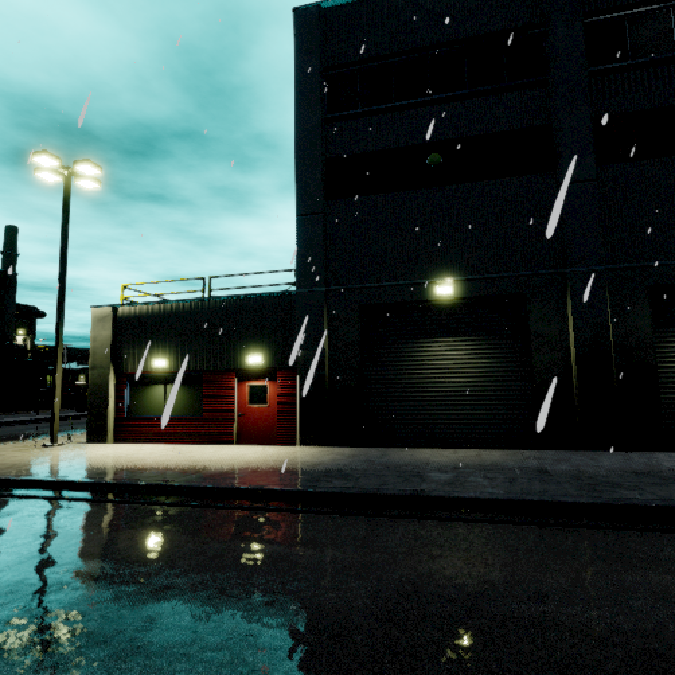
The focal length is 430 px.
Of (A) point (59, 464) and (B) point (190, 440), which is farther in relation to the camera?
(B) point (190, 440)

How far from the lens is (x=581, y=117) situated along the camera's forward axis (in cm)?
1214

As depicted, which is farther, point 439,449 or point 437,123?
point 437,123

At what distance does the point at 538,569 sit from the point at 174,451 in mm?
10921

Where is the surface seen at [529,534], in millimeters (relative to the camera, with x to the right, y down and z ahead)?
(2704, 2788, 6050)

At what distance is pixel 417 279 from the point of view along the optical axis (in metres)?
13.1

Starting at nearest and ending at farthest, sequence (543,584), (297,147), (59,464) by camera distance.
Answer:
(543,584), (59,464), (297,147)

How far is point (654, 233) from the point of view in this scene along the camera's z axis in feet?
37.9

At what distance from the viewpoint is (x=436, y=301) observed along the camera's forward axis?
13.3 meters

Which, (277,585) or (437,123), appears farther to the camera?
(437,123)

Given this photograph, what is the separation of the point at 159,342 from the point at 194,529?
9.95 metres

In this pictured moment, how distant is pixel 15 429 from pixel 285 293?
20.6 m

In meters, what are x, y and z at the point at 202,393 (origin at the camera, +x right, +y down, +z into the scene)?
(-4.63, 1.92, 14.82)

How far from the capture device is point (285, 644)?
3652mm

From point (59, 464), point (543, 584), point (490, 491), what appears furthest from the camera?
point (59, 464)

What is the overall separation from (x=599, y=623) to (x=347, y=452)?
8471 millimetres

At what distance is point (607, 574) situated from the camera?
475cm

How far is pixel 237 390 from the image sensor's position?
14.5 metres

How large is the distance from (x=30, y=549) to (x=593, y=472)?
981cm

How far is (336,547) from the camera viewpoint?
5.76 metres

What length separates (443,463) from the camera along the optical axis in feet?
33.1

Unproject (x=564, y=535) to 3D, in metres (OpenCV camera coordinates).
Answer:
(3.16, 2.77, 5.96)

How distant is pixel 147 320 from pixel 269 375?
5.12 m
